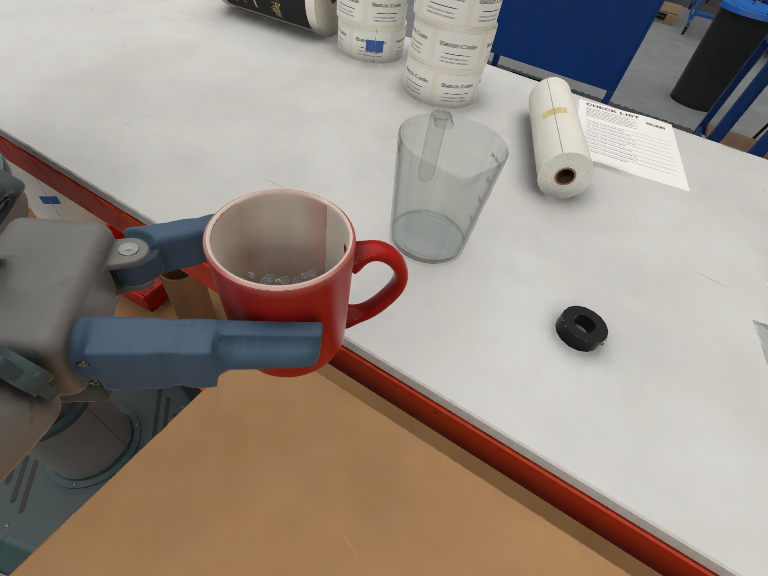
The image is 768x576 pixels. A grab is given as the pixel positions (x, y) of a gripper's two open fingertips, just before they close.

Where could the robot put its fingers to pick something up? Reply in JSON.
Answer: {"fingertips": [[551, 311], [607, 351]]}

